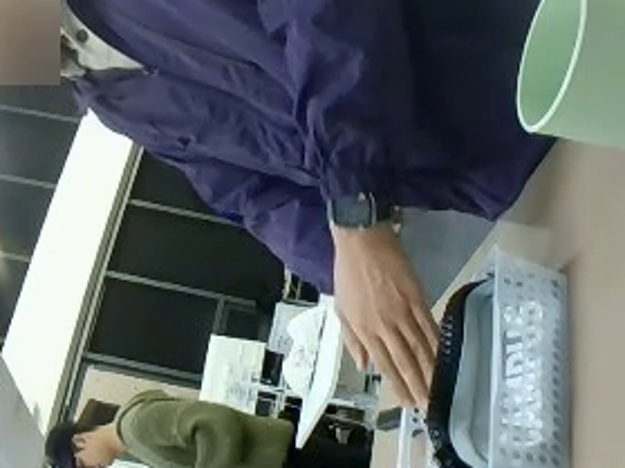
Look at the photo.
The surface at (455, 45) is at a depth of 0.759 metres.
Checking the surface at (549, 222) against the white basket at pixel (532, 397), the one with less depth is the white basket at pixel (532, 397).
The grey pouch at pixel (464, 366) is at a depth of 0.666 metres.
Ranking the surface at (529, 249) and the surface at (608, 86) by depth, the farther comes out as the surface at (529, 249).
The camera's distance to the surface at (50, 283) is greater than its distance to the surface at (496, 352) by 4.385 metres.
